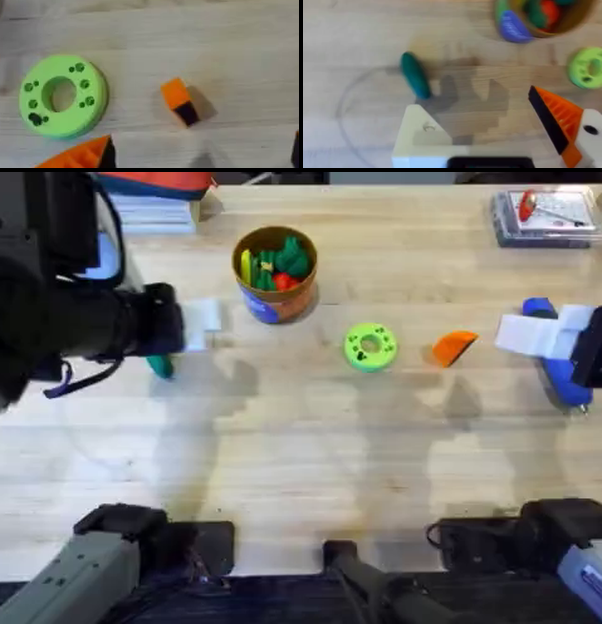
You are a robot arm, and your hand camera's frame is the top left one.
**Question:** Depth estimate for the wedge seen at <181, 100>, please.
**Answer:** 31.1 cm.

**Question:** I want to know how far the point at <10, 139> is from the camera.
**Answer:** 43.2 cm.

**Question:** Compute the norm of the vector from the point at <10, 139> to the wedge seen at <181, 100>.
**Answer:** 21.6 cm.

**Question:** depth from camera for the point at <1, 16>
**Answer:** 47.3 cm.

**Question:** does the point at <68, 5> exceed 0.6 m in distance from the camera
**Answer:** Nope.

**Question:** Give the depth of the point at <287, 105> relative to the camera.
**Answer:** 37.3 cm.

